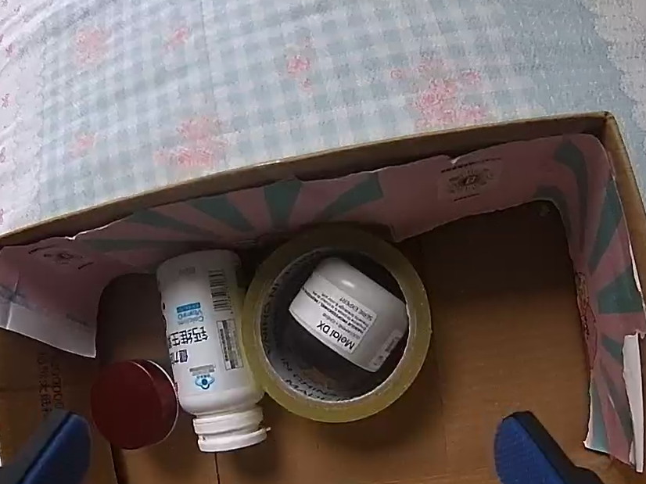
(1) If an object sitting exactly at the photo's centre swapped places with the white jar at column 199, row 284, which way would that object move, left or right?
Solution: left
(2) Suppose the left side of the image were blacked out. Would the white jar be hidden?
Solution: yes
